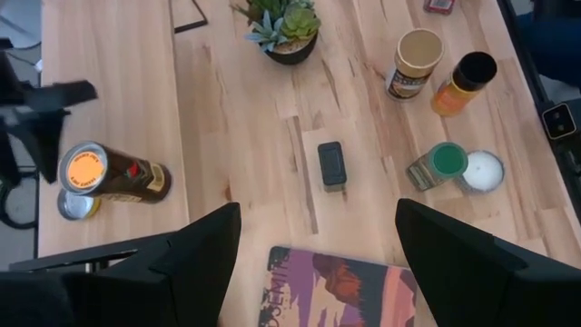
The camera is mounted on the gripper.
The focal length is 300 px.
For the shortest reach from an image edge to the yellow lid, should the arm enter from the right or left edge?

left

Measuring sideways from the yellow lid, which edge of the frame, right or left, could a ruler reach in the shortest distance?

left

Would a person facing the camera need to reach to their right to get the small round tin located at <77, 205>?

yes

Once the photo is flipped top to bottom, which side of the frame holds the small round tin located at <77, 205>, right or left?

left

